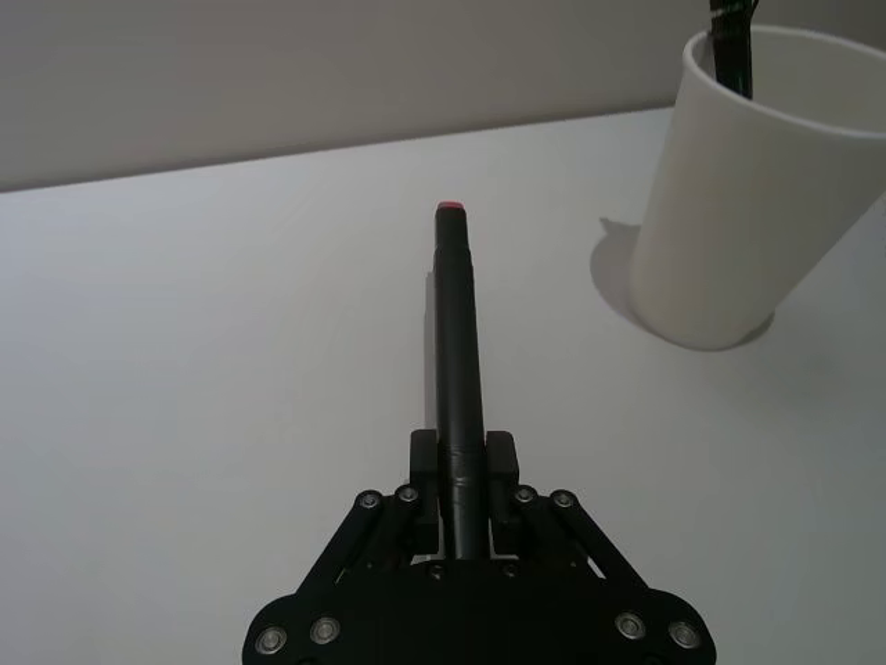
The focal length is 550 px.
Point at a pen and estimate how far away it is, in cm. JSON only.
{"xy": [727, 21], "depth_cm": 20.0}
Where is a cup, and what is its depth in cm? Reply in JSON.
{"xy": [764, 179], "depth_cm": 17.9}
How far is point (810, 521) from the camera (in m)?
0.196
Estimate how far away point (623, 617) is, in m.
0.103
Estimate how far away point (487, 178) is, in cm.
33.7
